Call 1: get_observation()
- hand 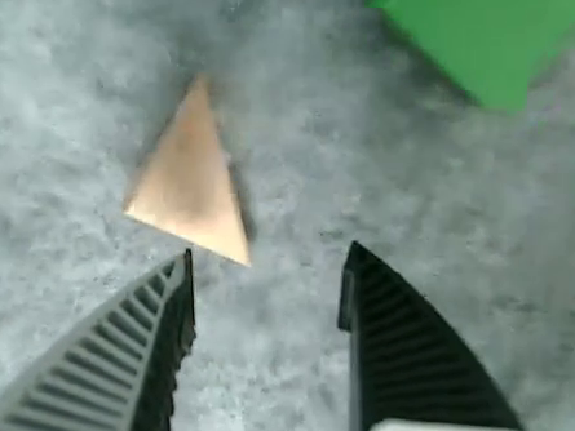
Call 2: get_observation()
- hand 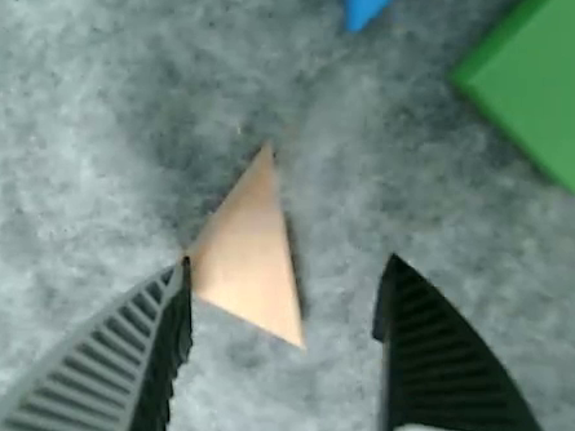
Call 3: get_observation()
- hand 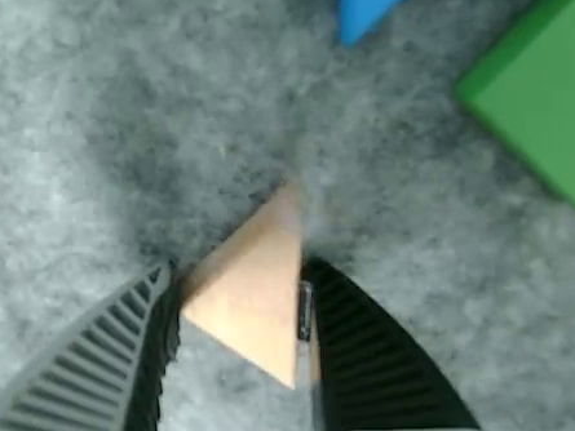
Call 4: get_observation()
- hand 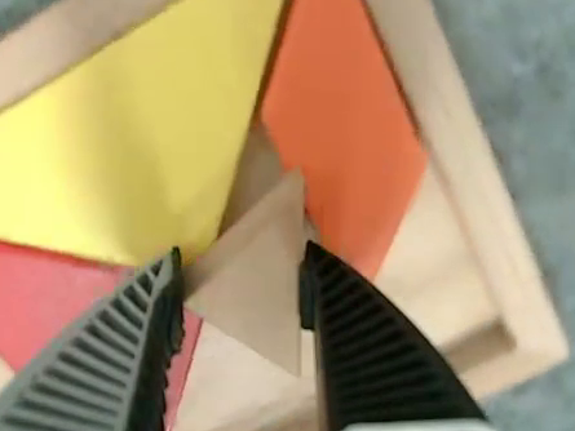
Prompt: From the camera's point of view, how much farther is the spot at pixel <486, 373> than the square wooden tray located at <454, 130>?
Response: The gap is 0.024 m.

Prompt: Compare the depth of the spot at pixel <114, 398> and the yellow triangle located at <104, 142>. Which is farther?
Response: The yellow triangle located at <104, 142> is the more distant one.

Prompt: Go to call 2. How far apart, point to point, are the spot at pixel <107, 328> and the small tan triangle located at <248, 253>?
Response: Around 0.036 m.

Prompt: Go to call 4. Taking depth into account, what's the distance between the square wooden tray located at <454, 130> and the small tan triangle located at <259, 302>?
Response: Just about 0.051 m.

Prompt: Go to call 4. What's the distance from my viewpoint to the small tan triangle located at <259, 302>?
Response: Roughly 0.122 m from the viewpoint.

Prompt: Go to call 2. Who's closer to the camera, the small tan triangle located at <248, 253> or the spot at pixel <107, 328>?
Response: I'd say the spot at pixel <107, 328>.

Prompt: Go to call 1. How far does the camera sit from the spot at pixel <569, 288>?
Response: 0.165 m.

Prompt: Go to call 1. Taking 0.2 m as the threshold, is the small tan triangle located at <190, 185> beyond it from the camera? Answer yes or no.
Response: No.

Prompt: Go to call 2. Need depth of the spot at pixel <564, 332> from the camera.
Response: Somewhere near 0.146 m.

